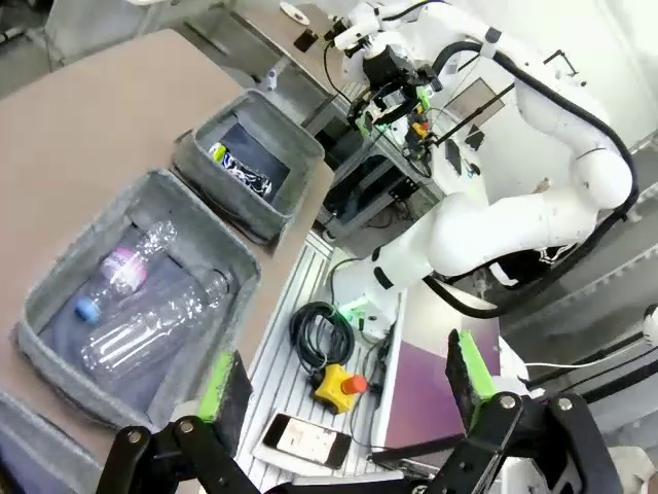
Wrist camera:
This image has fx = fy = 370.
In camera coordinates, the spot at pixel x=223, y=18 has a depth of 276 centimetres.
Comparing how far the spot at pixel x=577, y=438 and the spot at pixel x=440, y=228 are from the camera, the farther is the spot at pixel x=440, y=228.
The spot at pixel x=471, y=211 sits 67 centimetres from the camera.
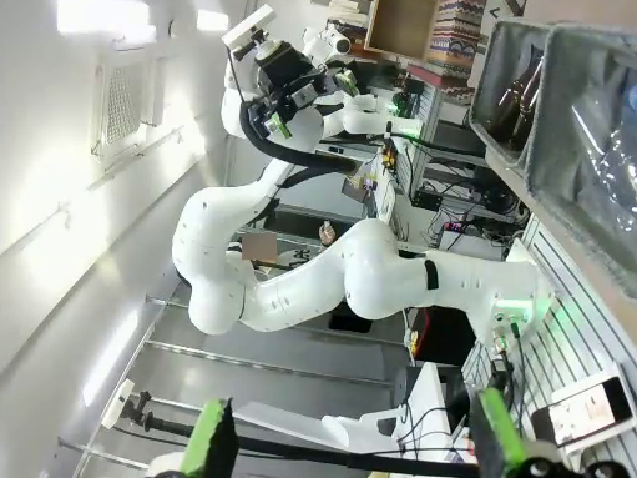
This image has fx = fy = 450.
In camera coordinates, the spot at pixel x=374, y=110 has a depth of 223 centimetres.
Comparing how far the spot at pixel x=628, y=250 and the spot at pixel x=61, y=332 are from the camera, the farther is the spot at pixel x=61, y=332.
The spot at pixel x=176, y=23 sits 322 centimetres from the camera.
